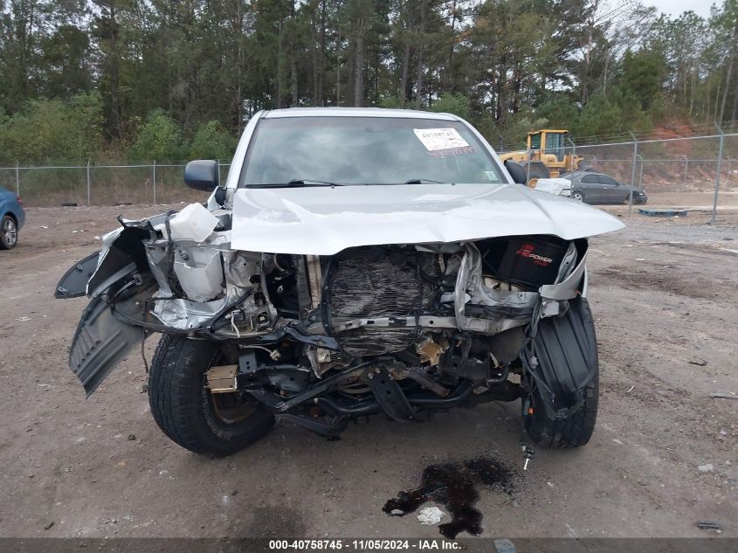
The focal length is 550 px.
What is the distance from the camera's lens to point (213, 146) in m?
30.7

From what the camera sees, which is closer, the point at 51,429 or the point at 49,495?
the point at 49,495

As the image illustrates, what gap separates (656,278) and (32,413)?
7582 millimetres

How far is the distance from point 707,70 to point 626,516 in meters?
59.1

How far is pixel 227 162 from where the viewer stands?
94.0ft

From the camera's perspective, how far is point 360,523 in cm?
258

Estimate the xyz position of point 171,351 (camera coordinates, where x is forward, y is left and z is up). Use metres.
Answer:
(2.82, 1.01, -0.39)

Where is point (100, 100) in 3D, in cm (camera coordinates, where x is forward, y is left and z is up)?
(3241, 1585, 1043)

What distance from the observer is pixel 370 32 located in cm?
3572

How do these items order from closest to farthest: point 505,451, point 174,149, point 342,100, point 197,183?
point 505,451, point 197,183, point 174,149, point 342,100

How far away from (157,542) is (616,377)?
3.40m

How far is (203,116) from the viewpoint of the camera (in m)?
37.6

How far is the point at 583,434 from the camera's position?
2.96 meters

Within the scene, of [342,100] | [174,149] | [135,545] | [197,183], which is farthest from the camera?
[342,100]

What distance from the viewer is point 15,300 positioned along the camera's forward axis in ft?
22.5

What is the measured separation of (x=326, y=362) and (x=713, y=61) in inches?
2329

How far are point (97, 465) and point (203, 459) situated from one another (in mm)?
599

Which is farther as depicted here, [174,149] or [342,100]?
[342,100]

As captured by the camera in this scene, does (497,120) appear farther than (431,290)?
Yes

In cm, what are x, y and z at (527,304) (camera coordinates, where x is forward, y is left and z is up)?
(262, -76, -13)

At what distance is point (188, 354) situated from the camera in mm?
2787

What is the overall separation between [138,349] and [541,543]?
4.01m

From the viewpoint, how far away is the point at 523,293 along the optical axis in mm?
2635
